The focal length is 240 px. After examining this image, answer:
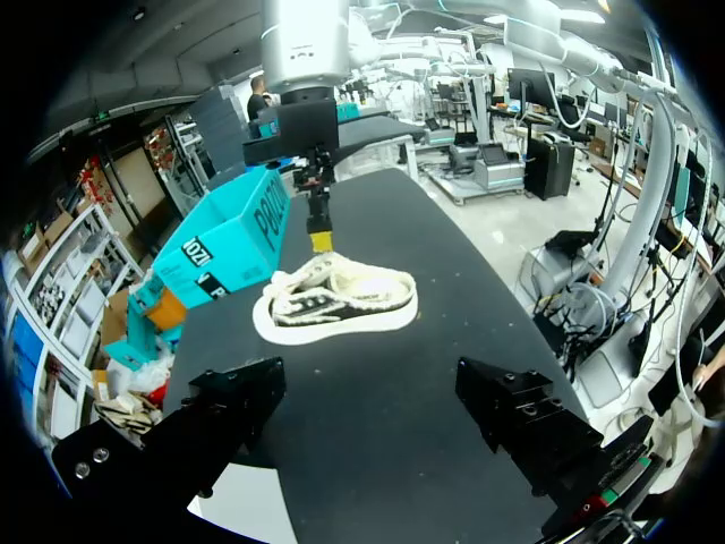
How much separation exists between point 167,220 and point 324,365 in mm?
4154

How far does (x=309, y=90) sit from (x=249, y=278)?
39.4 centimetres

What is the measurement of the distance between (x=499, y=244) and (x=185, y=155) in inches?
166.51

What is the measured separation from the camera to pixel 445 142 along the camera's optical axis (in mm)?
2810

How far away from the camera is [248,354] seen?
0.359 m

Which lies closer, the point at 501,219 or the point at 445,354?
the point at 445,354

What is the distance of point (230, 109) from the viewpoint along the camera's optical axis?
116.4cm

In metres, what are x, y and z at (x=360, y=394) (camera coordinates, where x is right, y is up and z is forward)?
(-0.011, -0.148, 0.279)

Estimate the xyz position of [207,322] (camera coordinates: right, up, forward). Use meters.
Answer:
(-0.355, -0.096, 0.434)

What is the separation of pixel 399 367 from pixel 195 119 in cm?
201.0

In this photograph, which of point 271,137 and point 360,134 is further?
point 360,134

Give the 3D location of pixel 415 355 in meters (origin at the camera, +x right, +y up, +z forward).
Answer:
(0.061, -0.101, 0.302)

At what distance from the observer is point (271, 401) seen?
0.083 meters

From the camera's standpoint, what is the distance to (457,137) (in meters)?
2.050

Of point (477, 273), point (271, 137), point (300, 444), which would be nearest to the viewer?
point (271, 137)

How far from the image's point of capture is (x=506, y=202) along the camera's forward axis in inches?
69.06

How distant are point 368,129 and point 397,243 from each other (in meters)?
1.389

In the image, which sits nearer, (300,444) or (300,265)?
(300,444)

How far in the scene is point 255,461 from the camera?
226mm

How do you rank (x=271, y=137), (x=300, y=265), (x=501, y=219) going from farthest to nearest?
(x=501, y=219) → (x=300, y=265) → (x=271, y=137)

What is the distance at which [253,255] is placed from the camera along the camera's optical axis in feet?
1.429

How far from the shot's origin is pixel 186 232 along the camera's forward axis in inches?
20.82

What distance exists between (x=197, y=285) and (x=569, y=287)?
123.5 cm
